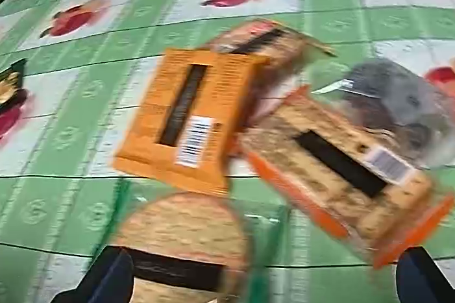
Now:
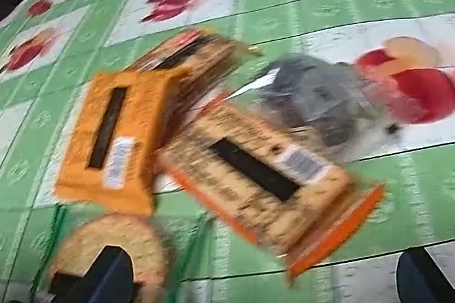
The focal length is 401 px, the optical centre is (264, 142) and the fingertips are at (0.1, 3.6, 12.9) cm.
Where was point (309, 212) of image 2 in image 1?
[397, 210]
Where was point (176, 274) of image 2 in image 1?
[257, 259]
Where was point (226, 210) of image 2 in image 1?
[315, 200]
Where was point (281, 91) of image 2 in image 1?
[370, 93]
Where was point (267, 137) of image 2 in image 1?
[351, 134]
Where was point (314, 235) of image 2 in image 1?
[398, 232]
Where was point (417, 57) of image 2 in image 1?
out of view
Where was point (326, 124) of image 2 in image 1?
[412, 130]
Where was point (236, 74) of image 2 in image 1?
[311, 71]
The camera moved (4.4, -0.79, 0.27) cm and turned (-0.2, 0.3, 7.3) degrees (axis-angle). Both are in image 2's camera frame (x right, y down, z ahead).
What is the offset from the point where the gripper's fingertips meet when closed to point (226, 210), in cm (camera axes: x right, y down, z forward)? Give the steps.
In image 1: (315, 200)
Lens distortion: small
Corrected for the turn = (315, 200) rotated by (0.2, -0.3, -7.3) degrees = (320, 192)
Disparity in x = 320 − 226 = 94 px
Pixels from centre = 320 − 264 = 56 px
Depth = (focal length × move right − pixels from centre × move ahead) / disparity = (401 × 4.4 − 56 × 0.27) / 94 = (1764.4 − 15.12) / 94 = 1749.28 / 94 = 18.6 cm
Right of the camera = (x − centre x) × depth / focal length = (226 − 264) × 18.6 / 401 = -1.8 cm
Down from the camera = (y − centre y) × depth / focal length = (210 − 142) × 18.6 / 401 = 3.2 cm
From the fingertips = (right, down, depth) − fingertips = (-1.8, 3.2, 18.6) − (0.1, 3.6, 12.9) = (-1.9, -0.4, 5.7) cm
Would closing now pinch that exact spot? no
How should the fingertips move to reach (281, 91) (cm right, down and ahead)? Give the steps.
In image 1: (370, 93)
Lens distortion: small
Corrected for the turn = (370, 93) rotated by (0.2, -0.3, -7.3) degrees = (361, 79)
Disparity in x = 361 − 281 = 80 px
Pixels from centre = 361 − 264 = 97 px
Depth = (focal length × move right − pixels from centre × move ahead) / disparity = (401 × 4.4 − 97 × 0.27) / 80 = (1764.4 − 26.19) / 80 = 1738.21 / 80 = 21.7 cm
Right of the camera = (x − centre x) × depth / focal length = (281 − 264) × 21.7 / 401 = 0.9 cm
Down from the camera = (y − centre y) × depth / focal length = (91 − 142) × 21.7 / 401 = -2.8 cm
From the fingertips = (right, down, depth) − fingertips = (0.9, -2.8, 21.7) − (0.1, 3.6, 12.9) = (0.8, -6.4, 8.8) cm
Would closing now pinch that exact spot? no
